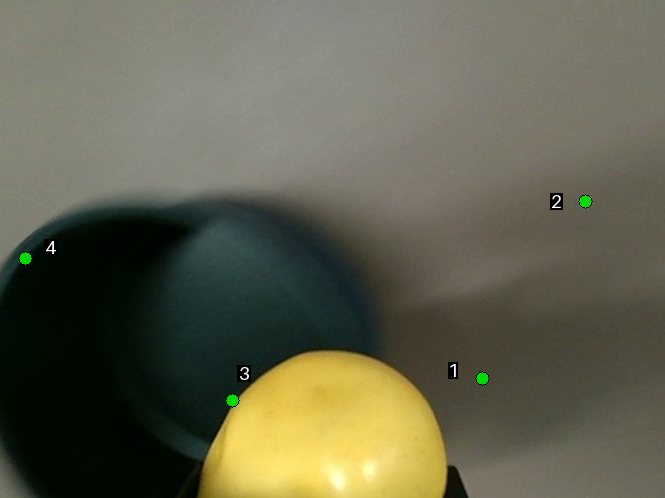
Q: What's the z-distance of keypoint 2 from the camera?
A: 260 mm
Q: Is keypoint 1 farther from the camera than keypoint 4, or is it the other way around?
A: keypoint 1
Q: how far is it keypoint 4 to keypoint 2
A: 242 mm
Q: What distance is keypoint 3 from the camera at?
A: 301 mm
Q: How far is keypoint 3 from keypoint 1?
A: 133 mm
